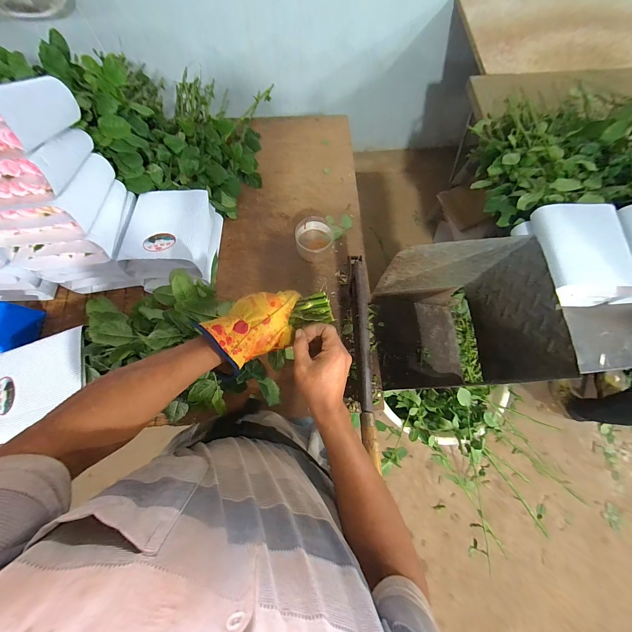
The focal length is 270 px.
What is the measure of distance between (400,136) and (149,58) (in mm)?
1130

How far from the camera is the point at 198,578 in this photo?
0.178 meters

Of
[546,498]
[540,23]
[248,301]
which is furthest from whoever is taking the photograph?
[546,498]

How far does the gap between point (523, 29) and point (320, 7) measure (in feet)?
2.301

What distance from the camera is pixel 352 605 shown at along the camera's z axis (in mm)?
205

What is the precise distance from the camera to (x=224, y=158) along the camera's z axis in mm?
768

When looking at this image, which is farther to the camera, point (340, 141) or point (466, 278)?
point (340, 141)

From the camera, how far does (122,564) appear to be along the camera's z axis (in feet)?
0.569

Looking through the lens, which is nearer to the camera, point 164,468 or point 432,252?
point 164,468

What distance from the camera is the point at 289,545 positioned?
0.741 ft

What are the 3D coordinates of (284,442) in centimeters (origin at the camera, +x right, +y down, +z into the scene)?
(-4.9, 20.0, 42.7)

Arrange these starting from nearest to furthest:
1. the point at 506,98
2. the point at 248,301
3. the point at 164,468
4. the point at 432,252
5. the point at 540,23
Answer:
the point at 164,468 → the point at 248,301 → the point at 432,252 → the point at 506,98 → the point at 540,23

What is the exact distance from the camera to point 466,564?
116.0cm

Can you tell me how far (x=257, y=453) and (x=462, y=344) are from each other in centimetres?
91.0

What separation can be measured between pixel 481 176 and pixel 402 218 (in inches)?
30.67

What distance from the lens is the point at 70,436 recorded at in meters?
0.276

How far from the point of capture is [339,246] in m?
0.744

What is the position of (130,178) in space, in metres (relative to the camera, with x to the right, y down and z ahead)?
(-0.435, -0.321, 0.635)

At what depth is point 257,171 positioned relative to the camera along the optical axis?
0.771 meters

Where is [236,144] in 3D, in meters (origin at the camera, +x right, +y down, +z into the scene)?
(-0.218, -0.473, 0.749)

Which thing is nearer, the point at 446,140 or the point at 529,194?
the point at 529,194

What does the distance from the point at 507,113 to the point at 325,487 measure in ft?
3.473

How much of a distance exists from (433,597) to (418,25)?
7.391ft
